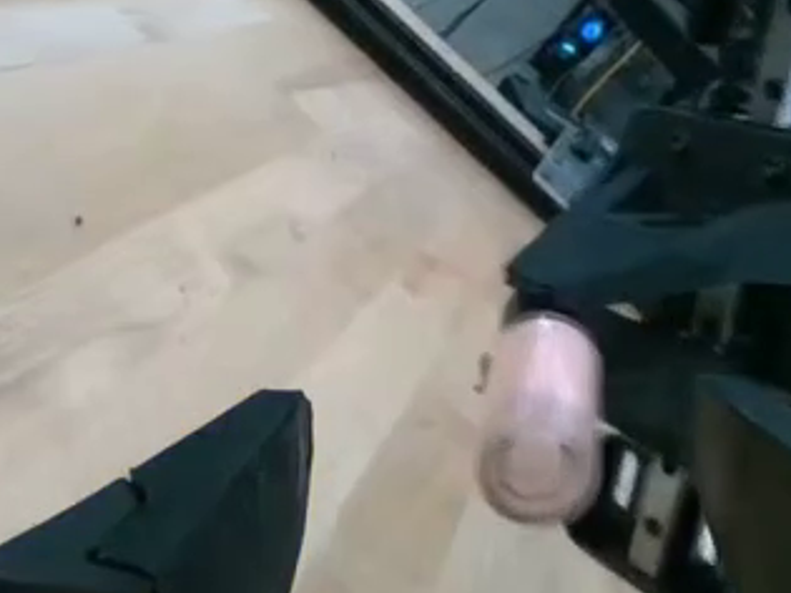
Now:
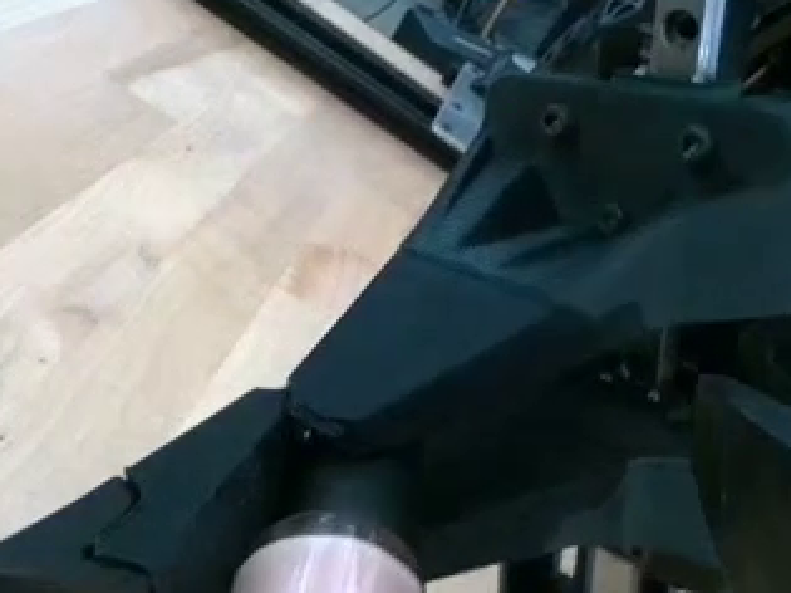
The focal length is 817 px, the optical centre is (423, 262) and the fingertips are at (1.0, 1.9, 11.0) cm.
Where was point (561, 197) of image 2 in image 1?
[675, 194]
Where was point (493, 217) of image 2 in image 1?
[629, 199]
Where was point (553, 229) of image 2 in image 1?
[668, 213]
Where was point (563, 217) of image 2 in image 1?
[675, 207]
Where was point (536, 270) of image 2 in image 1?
[658, 230]
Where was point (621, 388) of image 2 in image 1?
[692, 342]
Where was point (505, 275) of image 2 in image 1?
[639, 229]
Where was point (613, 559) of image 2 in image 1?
[664, 476]
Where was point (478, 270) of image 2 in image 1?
[621, 224]
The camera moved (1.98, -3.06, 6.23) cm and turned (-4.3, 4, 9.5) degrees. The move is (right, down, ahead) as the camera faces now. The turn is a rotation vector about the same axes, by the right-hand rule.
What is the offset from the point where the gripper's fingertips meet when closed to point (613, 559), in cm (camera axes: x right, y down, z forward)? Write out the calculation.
Match in image 1: (664, 476)
Lens distortion: small
With the camera's turn undone = (664, 476) rotated by (4.3, -4, -9.5) degrees = (626, 372)
Shift in y = 372 - 559 = -187 px
Pixels from centre = 372 - 262 = 110 px
Depth = (focal length × move down - pixels from centre × move ahead) / shift = (817 × (-3.06) - 110 × 6.23) / (-187) = (-2500.02 - 685.3) / (-187) = -3185.32 / (-187) = 17.0 cm
Right of the camera = (x - centre x) × depth / focal length = (613 - 423) × 17.0 / 817 = 4.0 cm
Down from the camera = (y - centre y) × depth / focal length = (559 - 262) × 17.0 / 817 = 6.2 cm
From the fingertips = (right, down, depth) - fingertips = (4.0, 6.2, 17.0) - (1.0, 1.9, 11.0) = (3.0, 4.3, 6.0) cm
Between the fingers? no
